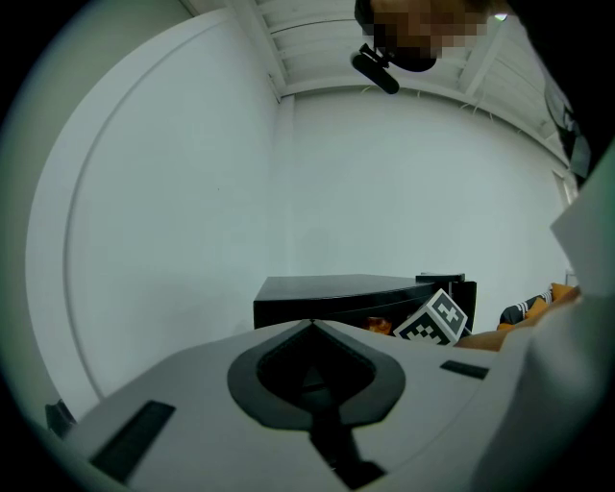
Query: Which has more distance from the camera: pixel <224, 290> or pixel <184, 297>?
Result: pixel <224, 290>
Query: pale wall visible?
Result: Yes.
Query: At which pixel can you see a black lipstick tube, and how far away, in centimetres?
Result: Black lipstick tube not found.
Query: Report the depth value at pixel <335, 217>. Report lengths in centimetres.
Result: 98.7
